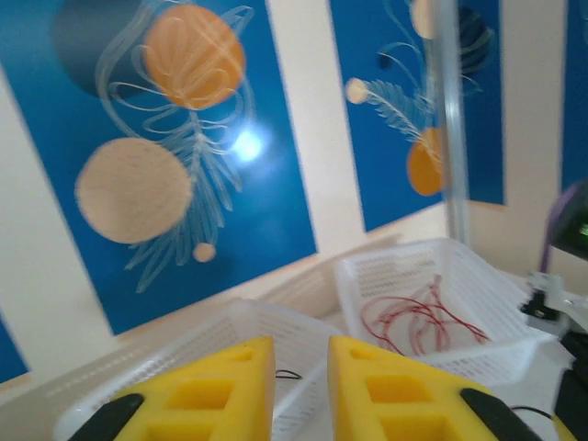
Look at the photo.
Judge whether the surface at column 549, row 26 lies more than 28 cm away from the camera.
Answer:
yes
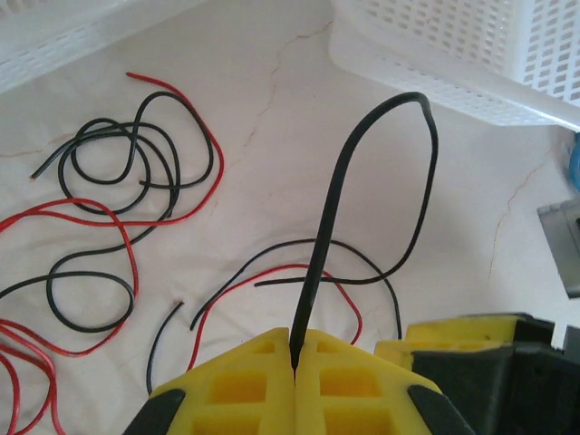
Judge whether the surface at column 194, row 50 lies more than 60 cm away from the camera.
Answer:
no
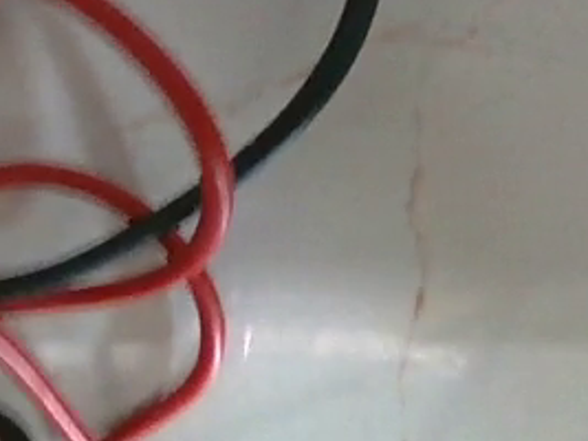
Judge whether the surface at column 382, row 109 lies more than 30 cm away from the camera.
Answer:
no
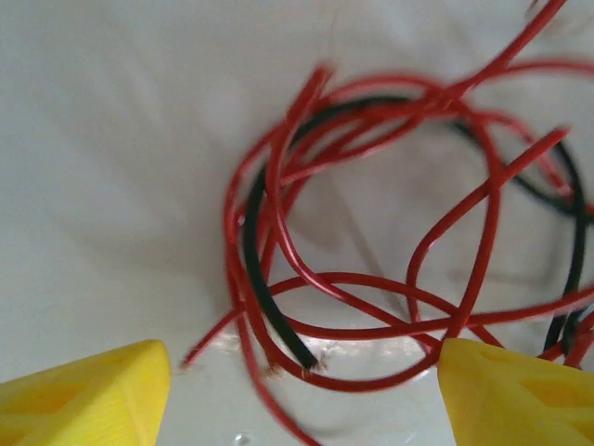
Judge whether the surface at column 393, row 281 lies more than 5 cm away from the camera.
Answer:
yes
